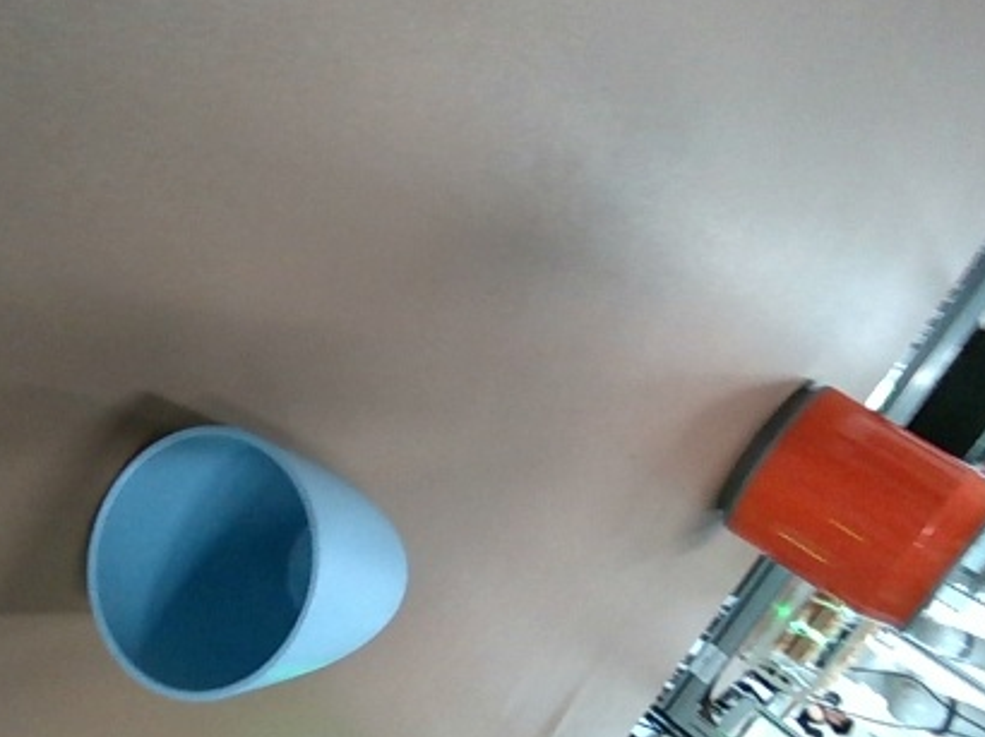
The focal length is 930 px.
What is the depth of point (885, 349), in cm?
121.9
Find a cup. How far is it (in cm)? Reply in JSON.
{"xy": [231, 572], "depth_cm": 35.8}
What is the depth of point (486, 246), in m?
0.366
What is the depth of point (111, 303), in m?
0.247
